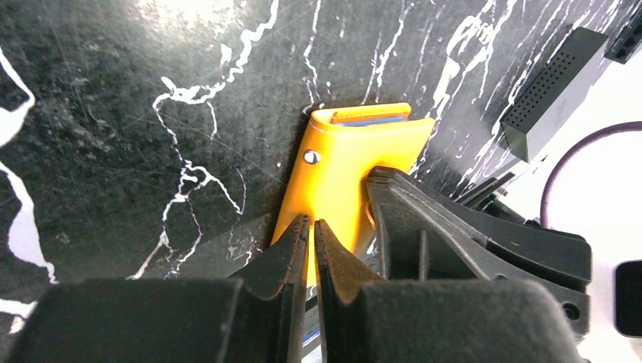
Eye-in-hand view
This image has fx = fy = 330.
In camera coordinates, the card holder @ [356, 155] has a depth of 5 in.
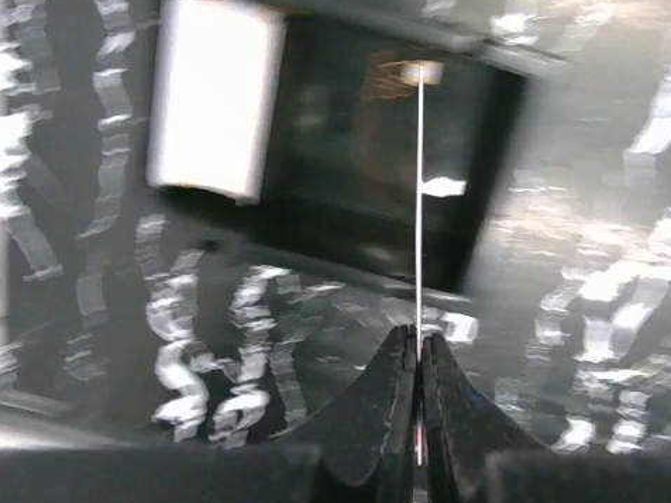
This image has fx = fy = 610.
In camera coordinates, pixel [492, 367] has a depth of 15 in.
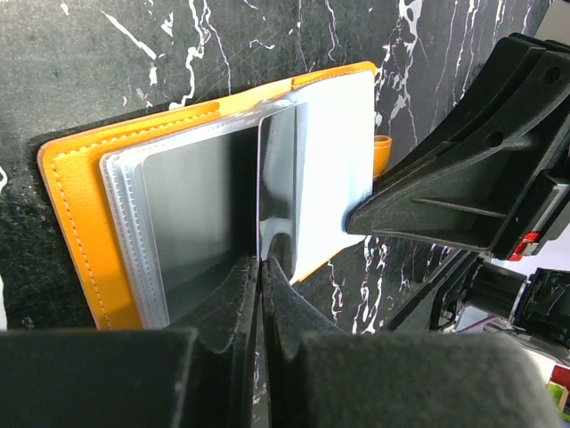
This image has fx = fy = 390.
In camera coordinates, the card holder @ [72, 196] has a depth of 4 in.
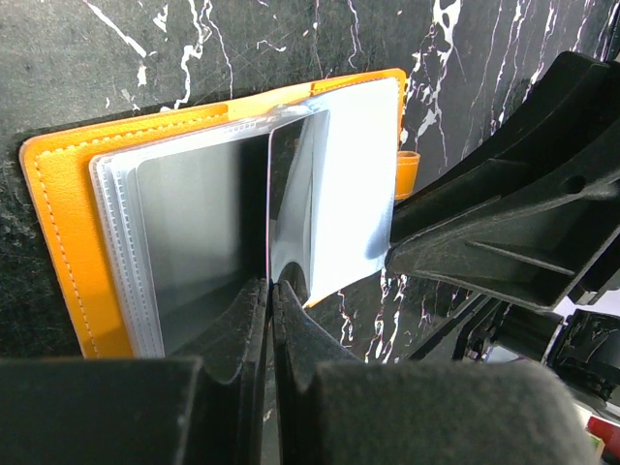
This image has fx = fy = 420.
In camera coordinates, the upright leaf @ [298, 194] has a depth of 6 in.
